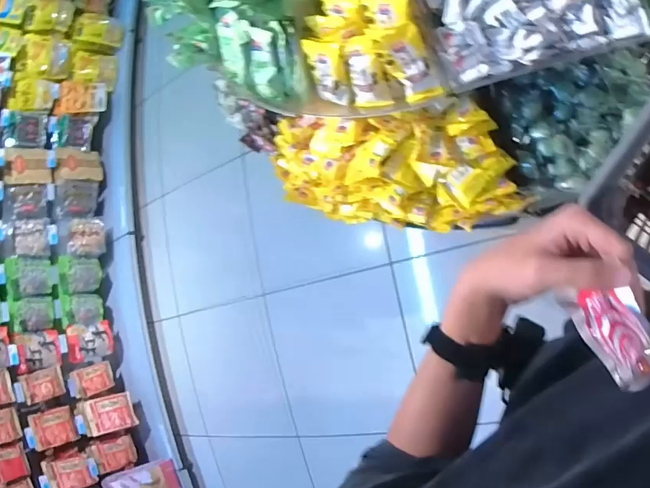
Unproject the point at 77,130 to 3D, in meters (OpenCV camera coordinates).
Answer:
(-1.297, -0.555, 2.143)

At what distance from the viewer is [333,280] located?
174.5cm

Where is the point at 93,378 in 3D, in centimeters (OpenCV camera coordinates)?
(-113.5, 59.6, 199.7)

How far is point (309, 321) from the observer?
1.823m

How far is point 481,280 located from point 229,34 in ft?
2.065

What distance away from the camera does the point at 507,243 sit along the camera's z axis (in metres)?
0.343

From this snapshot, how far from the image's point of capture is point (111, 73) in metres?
2.311

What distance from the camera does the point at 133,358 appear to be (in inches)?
87.44

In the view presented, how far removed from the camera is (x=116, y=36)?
7.633ft

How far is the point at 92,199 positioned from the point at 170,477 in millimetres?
1342

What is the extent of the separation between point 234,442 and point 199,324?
21.54 inches

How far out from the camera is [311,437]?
180.9cm

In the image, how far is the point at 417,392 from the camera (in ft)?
1.343

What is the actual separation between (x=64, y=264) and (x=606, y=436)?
7.185ft

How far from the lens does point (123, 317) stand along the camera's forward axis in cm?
224.6

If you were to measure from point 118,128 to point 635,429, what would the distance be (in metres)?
2.608

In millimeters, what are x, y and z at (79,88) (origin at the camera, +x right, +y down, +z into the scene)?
(-1306, -758, 2110)
